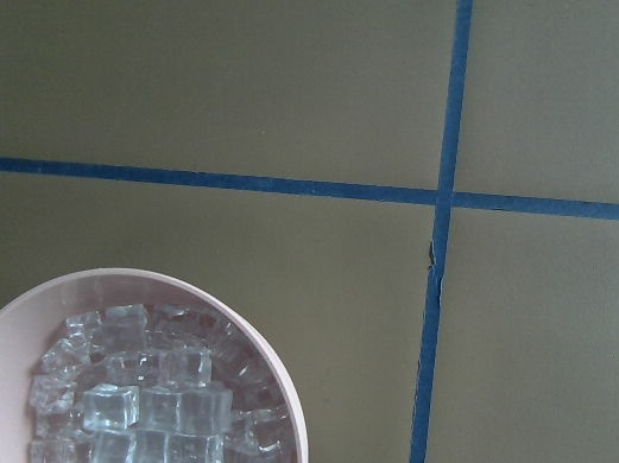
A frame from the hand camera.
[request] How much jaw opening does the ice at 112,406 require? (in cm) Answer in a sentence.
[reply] The ice at 112,406 has a width of 3.1 cm.
